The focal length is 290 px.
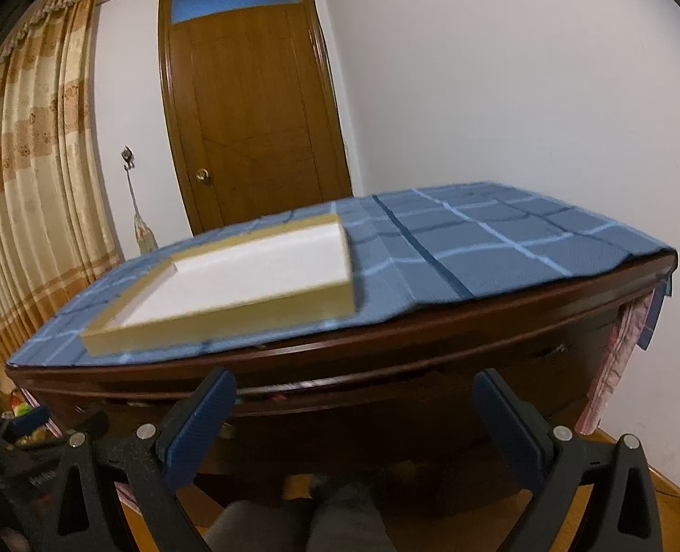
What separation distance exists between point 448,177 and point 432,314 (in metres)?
0.782

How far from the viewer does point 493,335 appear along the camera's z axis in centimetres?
20.3

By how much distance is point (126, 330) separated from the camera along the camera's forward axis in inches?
8.54

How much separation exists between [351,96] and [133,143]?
3.865ft

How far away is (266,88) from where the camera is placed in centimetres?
126.2

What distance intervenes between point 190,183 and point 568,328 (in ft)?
5.172

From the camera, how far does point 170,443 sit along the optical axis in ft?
0.200

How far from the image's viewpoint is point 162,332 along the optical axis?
21.5cm

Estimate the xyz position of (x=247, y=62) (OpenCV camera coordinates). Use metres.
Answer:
(-0.502, -1.138, 1.168)

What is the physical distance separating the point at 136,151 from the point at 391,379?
1.599 metres

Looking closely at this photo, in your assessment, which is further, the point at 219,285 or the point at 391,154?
the point at 391,154

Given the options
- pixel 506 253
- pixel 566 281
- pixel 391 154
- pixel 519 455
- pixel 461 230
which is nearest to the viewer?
pixel 519 455

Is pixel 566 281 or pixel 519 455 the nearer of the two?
pixel 519 455

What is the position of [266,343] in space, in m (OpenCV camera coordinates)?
(-0.056, 0.051, 0.208)

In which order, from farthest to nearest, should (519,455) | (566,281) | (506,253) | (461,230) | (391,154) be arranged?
(391,154), (461,230), (506,253), (566,281), (519,455)

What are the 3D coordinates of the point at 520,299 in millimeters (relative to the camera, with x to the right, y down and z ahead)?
(139, 17, 192)

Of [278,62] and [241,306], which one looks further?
[278,62]

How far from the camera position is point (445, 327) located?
0.195 meters

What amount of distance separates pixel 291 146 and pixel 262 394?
1.472 m

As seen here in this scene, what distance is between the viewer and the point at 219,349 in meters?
0.206

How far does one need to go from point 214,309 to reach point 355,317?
0.108m

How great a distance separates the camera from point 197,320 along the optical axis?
0.209 meters

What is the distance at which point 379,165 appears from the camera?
4.319 feet
